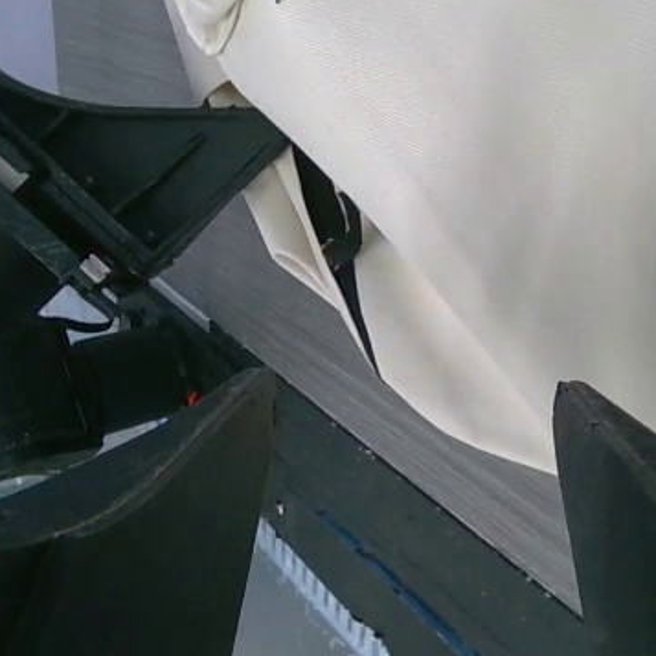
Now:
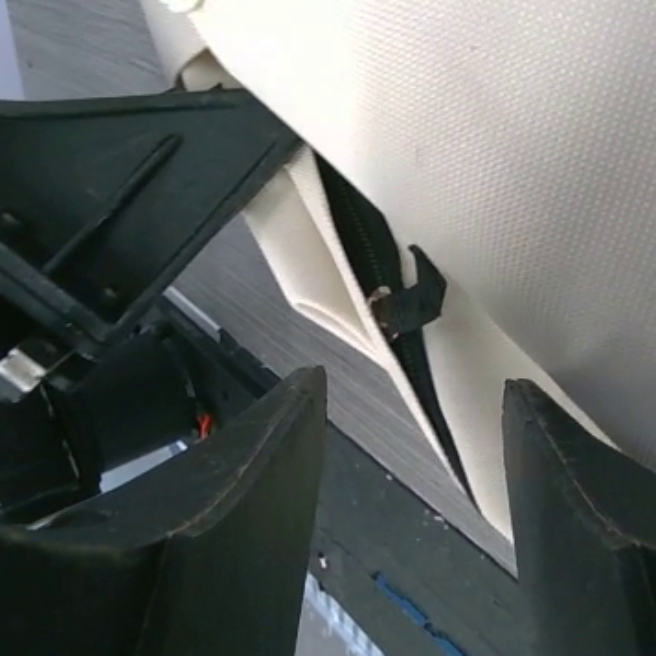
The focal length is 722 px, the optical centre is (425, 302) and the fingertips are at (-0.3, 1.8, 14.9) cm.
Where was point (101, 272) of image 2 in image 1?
[147, 221]
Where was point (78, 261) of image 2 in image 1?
[133, 210]
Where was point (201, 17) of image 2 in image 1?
[223, 58]
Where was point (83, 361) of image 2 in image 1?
[130, 275]
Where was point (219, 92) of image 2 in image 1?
[234, 110]
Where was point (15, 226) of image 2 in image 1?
[94, 185]
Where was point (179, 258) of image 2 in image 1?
[198, 215]
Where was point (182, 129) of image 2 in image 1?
[207, 131]
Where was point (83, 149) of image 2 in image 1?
[141, 140]
